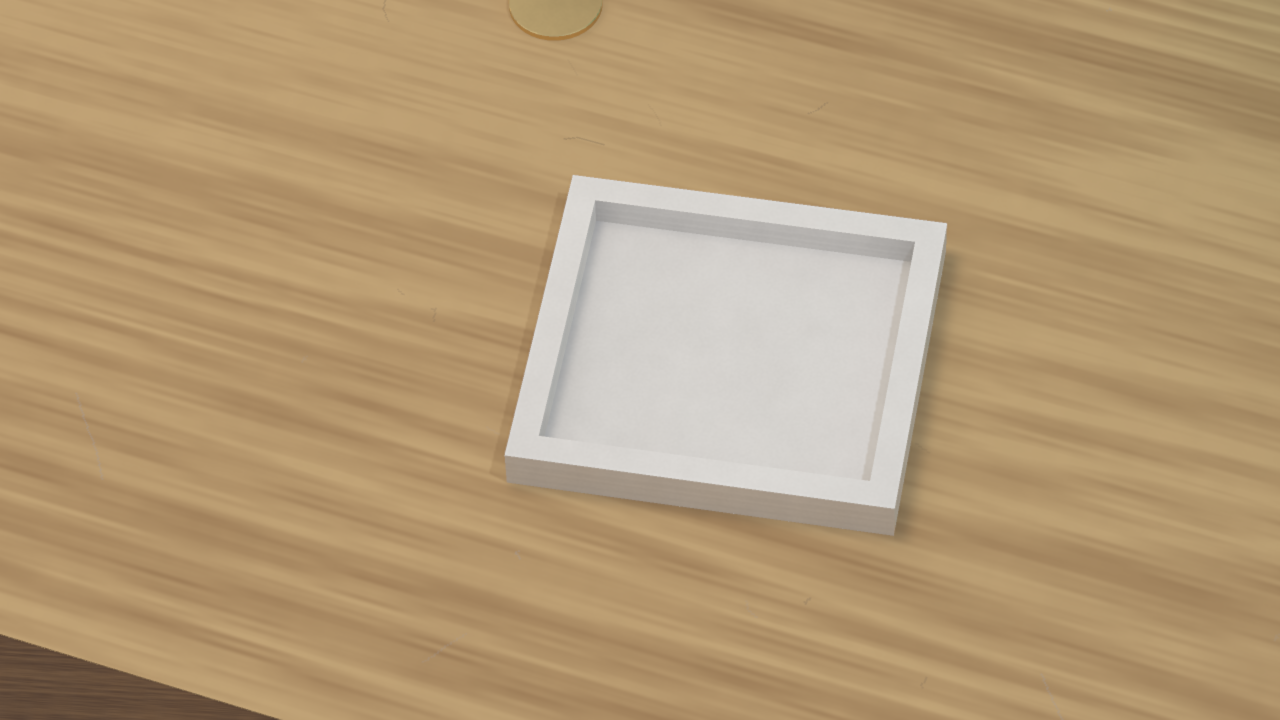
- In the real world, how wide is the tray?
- 9.2 centimeters
